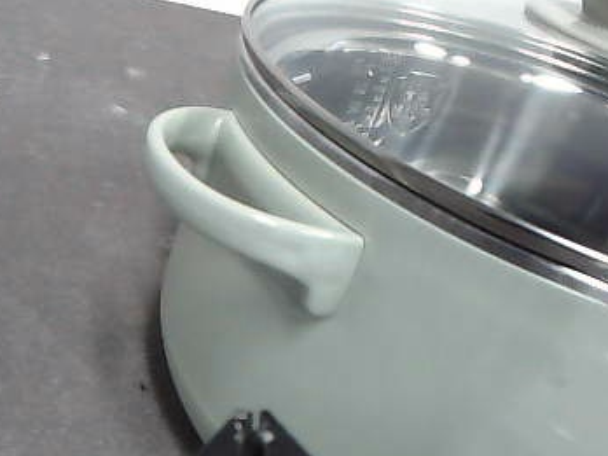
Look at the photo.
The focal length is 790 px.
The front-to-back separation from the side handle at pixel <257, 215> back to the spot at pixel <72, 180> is 9.0 inches.
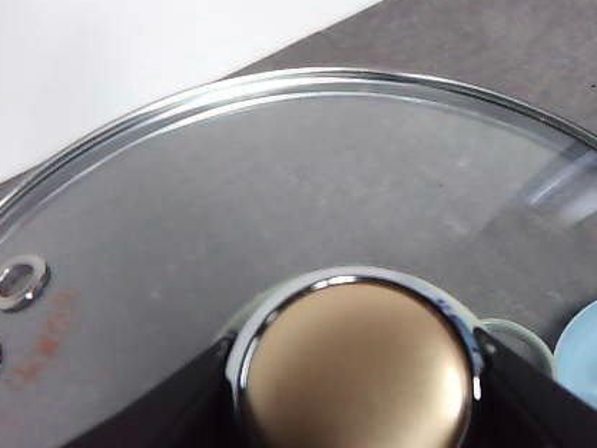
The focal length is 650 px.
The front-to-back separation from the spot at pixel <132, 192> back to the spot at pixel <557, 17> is 23.2 inches.
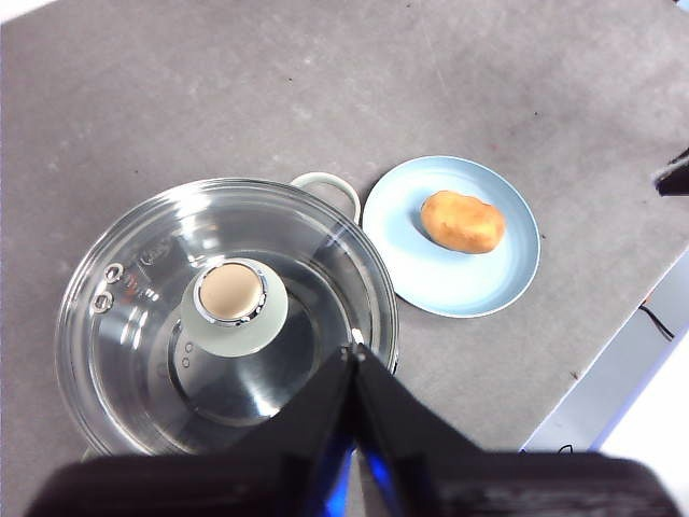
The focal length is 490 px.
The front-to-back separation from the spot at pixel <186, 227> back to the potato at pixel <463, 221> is 4.5 inches.
